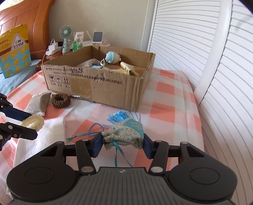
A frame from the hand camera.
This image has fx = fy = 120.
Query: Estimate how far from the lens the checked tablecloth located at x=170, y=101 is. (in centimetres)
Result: 28.0 centimetres
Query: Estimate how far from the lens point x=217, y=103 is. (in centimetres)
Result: 25.0 centimetres
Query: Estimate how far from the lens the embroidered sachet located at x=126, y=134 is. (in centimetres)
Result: 12.5 centimetres
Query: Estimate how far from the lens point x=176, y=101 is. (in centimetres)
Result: 28.1 centimetres
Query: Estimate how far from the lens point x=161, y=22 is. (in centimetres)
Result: 63.2 centimetres
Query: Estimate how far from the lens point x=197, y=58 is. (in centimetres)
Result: 36.1 centimetres
